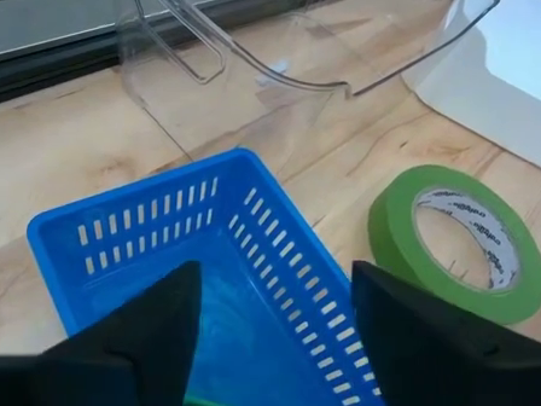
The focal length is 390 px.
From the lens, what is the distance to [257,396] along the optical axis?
0.191 metres

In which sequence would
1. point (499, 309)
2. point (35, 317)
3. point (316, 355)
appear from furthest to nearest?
point (499, 309) → point (316, 355) → point (35, 317)

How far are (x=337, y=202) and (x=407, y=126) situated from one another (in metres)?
0.127

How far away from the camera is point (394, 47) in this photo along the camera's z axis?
1.413 ft

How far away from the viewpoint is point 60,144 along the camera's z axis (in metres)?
0.232

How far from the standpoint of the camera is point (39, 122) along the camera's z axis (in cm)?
23.5

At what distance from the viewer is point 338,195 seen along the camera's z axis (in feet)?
0.940

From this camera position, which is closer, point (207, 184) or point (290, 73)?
point (207, 184)

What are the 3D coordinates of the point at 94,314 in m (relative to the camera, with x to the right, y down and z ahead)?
(-0.086, 0.054, 0.184)

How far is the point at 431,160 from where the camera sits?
1.129 ft

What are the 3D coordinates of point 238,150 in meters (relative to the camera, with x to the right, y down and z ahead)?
(-0.017, -0.027, 0.198)

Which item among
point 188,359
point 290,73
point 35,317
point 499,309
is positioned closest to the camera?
point 188,359

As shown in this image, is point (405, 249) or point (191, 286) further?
point (405, 249)

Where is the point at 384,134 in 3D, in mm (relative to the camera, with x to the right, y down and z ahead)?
(97, -58, 343)

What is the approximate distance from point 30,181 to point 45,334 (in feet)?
0.290

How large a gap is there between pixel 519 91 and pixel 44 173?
0.370m

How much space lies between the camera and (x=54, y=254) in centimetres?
15.8

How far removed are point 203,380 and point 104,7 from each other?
0.270 meters

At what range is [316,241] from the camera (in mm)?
185

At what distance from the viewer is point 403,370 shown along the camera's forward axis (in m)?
0.080

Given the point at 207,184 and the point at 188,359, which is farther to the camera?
the point at 207,184

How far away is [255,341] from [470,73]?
0.964ft
